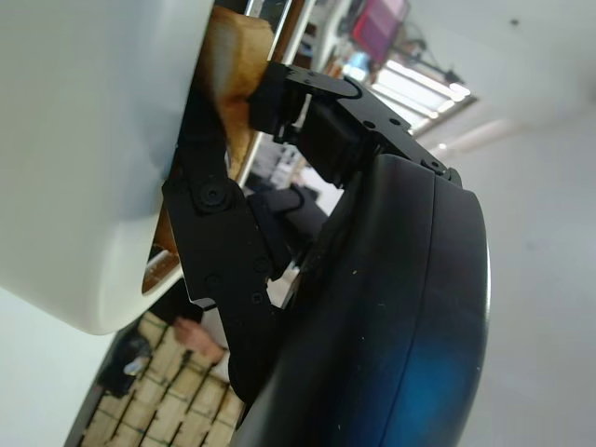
How far from the spot at (367, 197) is the spot at (235, 243)? Report lengths in inches.

1.5 inches

how far away is the spot at (205, 228) from the camera in this shot
Report lengths in inches.

3.1 inches

Tell me how far into the scene the spot at (189, 209) sits, measured from the camera. Report lengths in inches.

3.2 inches

Please determine how far apart the spot at (205, 228) and the spot at (185, 233) are. Report lengths in inches.

0.2 inches

